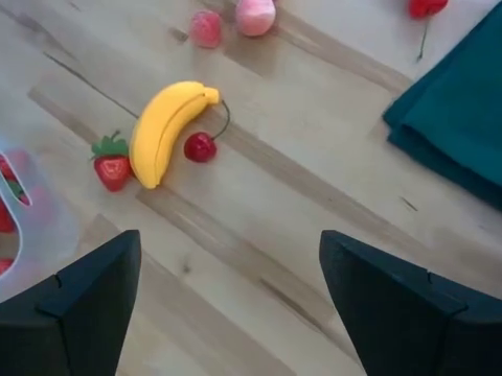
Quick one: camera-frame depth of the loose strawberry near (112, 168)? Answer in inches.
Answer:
10.8
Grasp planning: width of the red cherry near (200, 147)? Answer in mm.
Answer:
25
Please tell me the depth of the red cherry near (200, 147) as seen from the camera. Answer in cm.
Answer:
26.9
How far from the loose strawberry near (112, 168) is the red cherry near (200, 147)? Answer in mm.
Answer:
73
